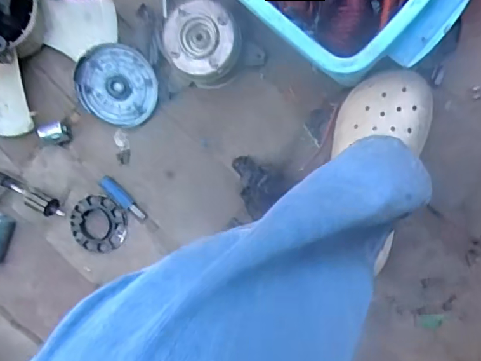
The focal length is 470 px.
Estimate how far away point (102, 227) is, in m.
0.619
